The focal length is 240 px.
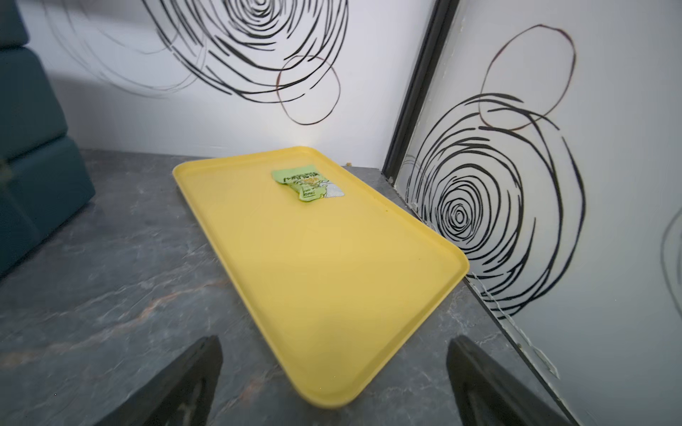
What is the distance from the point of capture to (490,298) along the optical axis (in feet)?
1.11

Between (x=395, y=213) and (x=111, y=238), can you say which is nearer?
(x=111, y=238)

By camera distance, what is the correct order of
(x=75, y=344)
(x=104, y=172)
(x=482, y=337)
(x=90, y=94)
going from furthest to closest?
(x=90, y=94), (x=104, y=172), (x=482, y=337), (x=75, y=344)

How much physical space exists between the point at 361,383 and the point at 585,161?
29.7cm

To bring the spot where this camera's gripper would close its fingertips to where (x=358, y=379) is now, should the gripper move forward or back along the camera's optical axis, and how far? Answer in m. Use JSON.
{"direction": "forward", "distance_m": 0.091}

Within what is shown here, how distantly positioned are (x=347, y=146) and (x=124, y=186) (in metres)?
0.39

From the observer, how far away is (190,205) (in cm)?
30.0

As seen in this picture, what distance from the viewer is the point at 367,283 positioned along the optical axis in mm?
269

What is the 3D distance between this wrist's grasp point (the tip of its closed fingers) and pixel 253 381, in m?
0.12

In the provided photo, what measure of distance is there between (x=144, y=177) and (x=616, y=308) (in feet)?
1.88

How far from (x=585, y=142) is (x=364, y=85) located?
0.35m

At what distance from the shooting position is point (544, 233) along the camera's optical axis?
27.7 centimetres

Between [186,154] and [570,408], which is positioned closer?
[570,408]

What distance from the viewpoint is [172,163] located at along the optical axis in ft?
1.31

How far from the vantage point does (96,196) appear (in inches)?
11.95

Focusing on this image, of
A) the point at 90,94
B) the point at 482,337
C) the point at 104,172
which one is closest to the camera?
the point at 482,337

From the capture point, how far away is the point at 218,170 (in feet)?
1.31

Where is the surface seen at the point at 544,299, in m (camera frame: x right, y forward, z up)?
(0.243, 0.274, -0.094)

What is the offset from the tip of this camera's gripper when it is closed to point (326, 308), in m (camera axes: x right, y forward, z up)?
(-0.008, 0.140, -0.038)

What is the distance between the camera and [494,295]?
1.089 ft

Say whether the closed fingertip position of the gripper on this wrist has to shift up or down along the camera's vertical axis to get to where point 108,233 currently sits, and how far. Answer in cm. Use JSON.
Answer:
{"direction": "up", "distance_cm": 2.8}

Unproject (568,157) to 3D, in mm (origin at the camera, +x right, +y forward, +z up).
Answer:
(253, 257, 55)

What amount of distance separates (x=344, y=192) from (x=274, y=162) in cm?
15.0

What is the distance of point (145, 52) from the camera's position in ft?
1.24

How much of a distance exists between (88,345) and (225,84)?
39.1 cm

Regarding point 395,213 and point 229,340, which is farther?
point 395,213

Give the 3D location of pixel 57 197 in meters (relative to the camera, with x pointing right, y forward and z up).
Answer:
(-0.284, 0.245, 0.014)
